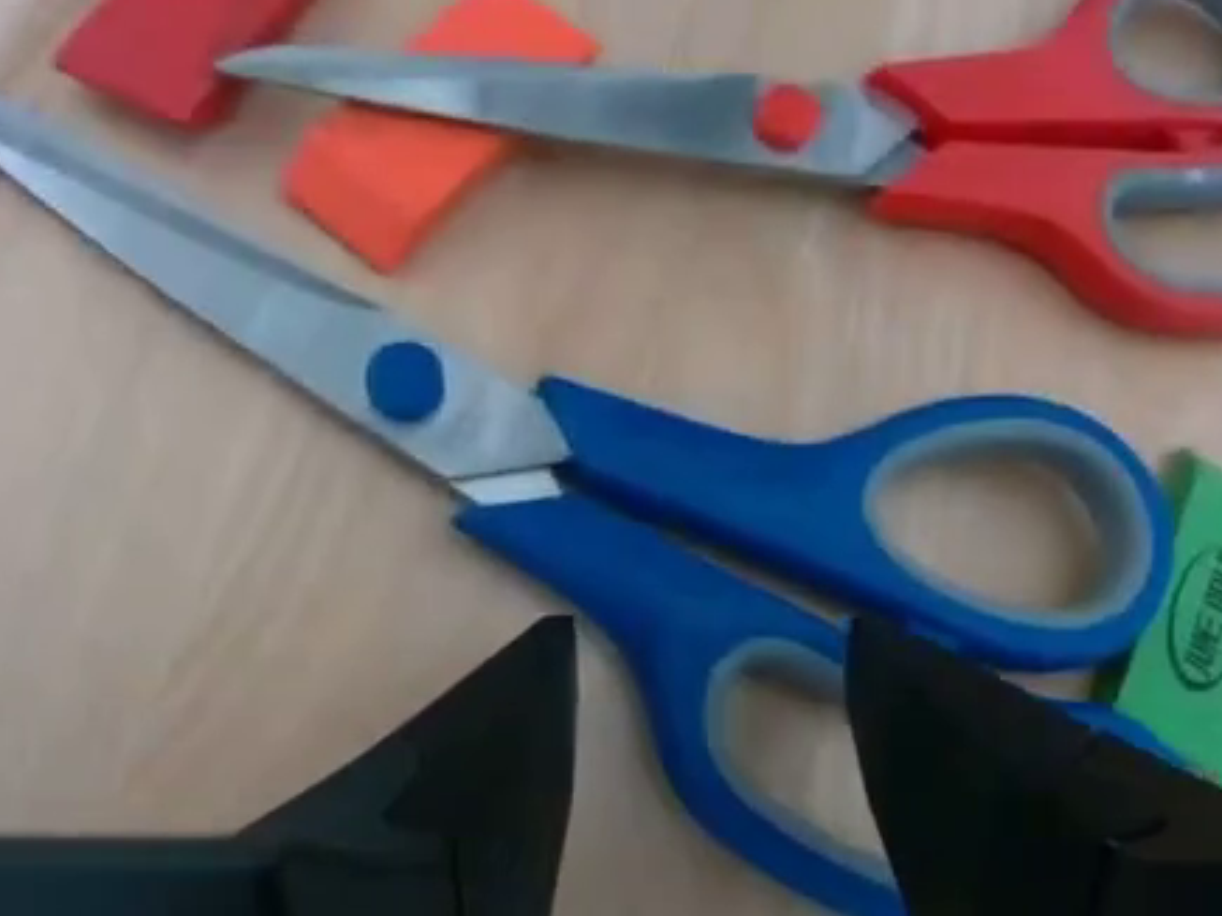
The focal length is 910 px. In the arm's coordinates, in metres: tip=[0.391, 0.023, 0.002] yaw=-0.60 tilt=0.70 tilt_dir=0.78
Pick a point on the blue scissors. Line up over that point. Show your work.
Blue scissors: pixel (678, 490)
Where the gripper would land: (705, 651)
Error right in the picture ≈ -0.003 m
Error up in the picture ≈ 0.021 m
Picture right, in the arm's axes = (cos(yaw), sin(yaw)) = (cos(-0.60), sin(-0.60)) = (0.825, -0.565)
Picture up, in the arm's axes = (-sin(yaw), cos(yaw)) = (0.565, 0.825)
Move = error right × picture right + error up × picture up = -0.003 × (0.825, -0.565) + 0.021 × (0.565, 0.825) = (0.009, 0.019) m
Goal = tip + move = (0.391, 0.023) + (0.009, 0.019) = (0.400, 0.042) m
Length of the move = √(0.009² + 0.019²) = 0.021 m
Lined up to begin with (within 0.02 m)? 0.021 ≥ 0.02, so no
